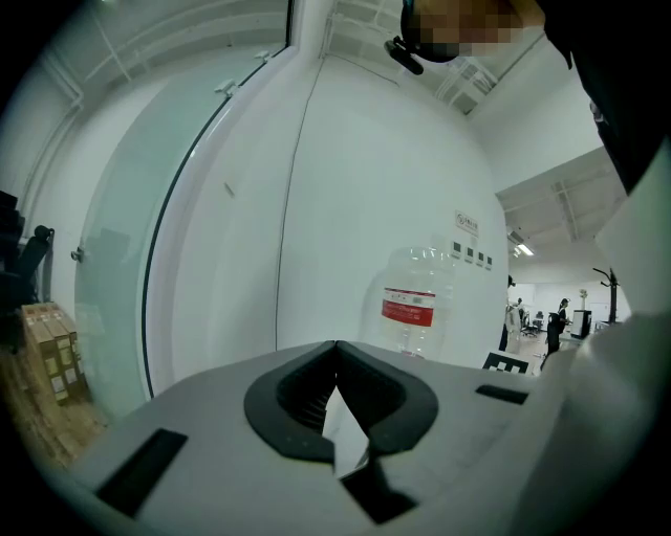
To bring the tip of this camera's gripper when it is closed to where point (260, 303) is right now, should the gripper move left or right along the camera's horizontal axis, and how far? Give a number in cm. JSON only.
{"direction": "left", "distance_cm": 29.1}

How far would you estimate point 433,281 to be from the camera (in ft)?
1.49

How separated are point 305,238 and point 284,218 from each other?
0.12 m

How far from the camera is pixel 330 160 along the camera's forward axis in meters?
0.67

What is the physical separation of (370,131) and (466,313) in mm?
1204

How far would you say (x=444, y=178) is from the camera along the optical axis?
81.6 centimetres

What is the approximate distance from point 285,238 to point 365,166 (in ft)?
1.71

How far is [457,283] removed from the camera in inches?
29.99

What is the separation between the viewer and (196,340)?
0.43 m

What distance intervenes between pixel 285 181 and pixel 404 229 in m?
0.58

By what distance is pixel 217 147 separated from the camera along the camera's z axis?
1.188 ft

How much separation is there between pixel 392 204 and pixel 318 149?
1.476ft

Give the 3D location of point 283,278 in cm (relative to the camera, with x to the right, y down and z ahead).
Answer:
(-19.9, 5.3, 57.9)

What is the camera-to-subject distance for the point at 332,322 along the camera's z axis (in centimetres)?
60.4

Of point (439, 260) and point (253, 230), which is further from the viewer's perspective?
point (253, 230)

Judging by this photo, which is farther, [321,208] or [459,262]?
[459,262]

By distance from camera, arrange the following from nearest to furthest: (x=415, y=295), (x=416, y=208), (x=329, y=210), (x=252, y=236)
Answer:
(x=415, y=295), (x=252, y=236), (x=329, y=210), (x=416, y=208)

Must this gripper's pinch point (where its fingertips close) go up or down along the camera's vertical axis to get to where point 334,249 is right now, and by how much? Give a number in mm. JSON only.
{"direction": "up", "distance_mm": 116}

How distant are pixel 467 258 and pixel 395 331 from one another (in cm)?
70.8

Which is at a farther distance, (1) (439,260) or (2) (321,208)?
(2) (321,208)

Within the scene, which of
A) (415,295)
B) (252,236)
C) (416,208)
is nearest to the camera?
(415,295)

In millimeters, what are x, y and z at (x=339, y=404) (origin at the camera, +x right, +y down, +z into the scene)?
(14, 628, 573)

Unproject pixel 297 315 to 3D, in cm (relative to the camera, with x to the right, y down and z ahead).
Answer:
(-14.8, 19.3, 57.7)

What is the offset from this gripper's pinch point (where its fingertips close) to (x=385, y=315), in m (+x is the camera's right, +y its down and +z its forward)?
(0.167, 0.127, 0.425)

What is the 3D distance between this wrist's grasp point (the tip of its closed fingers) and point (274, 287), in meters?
0.52

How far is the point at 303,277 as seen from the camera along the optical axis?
23.45 inches

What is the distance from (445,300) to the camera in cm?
44.9
